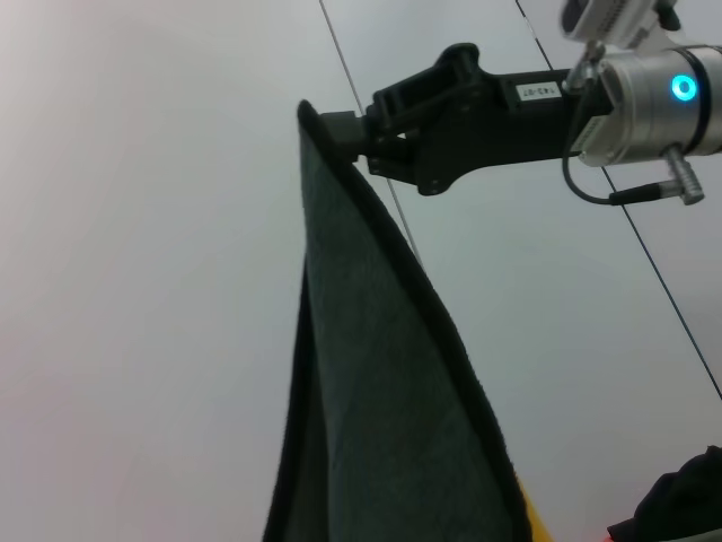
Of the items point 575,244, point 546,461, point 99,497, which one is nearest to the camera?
point 99,497

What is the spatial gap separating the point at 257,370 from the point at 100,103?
23.9cm

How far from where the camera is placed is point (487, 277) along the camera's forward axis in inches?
25.09

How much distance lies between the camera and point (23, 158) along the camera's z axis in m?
0.487

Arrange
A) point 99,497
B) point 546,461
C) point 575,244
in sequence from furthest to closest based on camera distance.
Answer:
point 575,244 → point 546,461 → point 99,497

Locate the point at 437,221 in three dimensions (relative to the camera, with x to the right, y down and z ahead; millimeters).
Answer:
(78, -49, 640)

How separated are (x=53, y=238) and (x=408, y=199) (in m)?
0.307

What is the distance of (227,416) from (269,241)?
14.5 cm

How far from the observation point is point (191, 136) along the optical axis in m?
0.553

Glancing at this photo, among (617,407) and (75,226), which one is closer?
(75,226)

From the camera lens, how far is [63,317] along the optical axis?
0.454m

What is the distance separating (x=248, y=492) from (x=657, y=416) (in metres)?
0.411

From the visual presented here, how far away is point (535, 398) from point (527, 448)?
49mm

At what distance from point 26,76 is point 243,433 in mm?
306

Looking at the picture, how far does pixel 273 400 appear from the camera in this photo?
48.2cm

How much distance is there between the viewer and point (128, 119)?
53.4 centimetres

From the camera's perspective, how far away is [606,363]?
25.90 inches

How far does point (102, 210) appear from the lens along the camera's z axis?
493mm

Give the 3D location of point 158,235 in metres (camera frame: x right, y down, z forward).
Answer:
(-0.142, -0.028, 0.502)

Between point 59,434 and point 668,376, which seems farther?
point 668,376

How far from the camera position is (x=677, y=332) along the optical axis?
0.725 metres

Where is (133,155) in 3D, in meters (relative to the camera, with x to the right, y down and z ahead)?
(-0.166, -0.090, 0.523)
